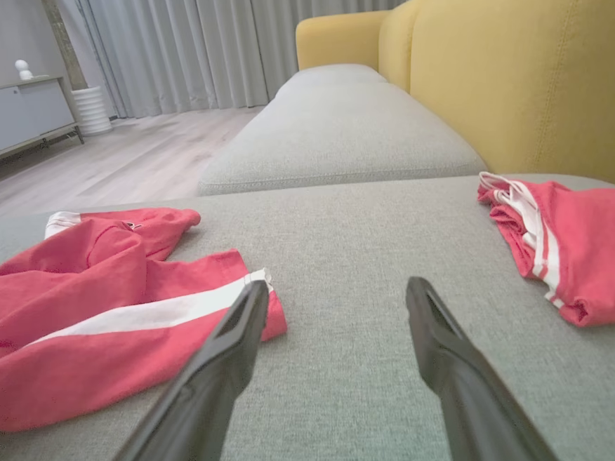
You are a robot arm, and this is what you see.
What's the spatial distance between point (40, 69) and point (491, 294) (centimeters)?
They're about 362.7 cm apart.

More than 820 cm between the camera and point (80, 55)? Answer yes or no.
no

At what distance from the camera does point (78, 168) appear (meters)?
2.198 m, roughly.

